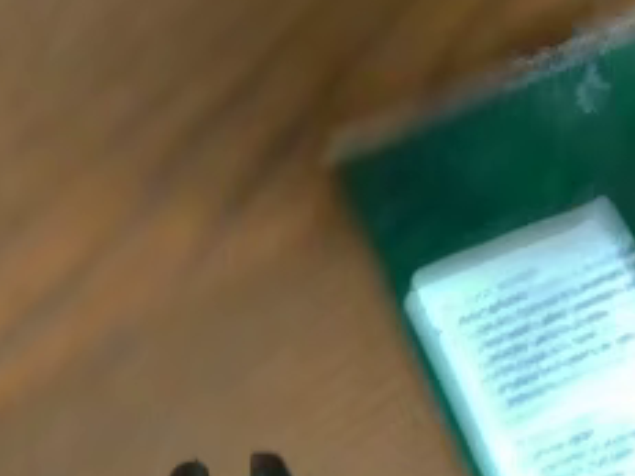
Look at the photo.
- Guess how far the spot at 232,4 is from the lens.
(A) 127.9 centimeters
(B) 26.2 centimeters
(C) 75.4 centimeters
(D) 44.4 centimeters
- (B) 26.2 centimeters
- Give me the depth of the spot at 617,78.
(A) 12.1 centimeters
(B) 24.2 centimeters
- (B) 24.2 centimeters
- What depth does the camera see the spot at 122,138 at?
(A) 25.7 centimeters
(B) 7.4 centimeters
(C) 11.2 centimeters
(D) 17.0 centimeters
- (A) 25.7 centimeters
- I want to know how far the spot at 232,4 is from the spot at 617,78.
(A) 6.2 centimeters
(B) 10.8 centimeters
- (B) 10.8 centimeters
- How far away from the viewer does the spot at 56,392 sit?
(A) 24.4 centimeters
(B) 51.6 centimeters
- (A) 24.4 centimeters
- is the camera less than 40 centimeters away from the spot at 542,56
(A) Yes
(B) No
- (A) Yes
